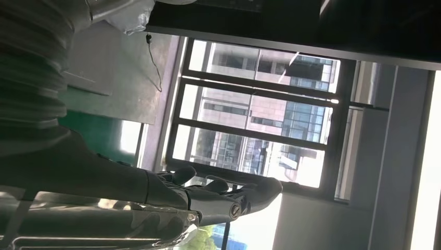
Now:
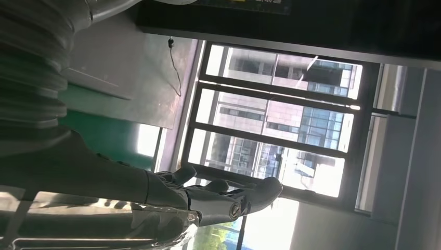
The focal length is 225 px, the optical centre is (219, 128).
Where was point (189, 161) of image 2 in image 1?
[173, 157]
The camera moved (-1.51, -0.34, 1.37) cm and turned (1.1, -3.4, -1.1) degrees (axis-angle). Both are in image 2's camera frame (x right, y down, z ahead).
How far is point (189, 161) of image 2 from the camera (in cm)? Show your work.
In image 1: (173, 157)
Lens distortion: small
Corrected for the turn = (173, 157) rotated by (-1.1, 3.4, 1.1) degrees = (186, 160)
Shift in x = 186 - 189 = -3 px, too small to triangulate
Depth: about 177.8 cm
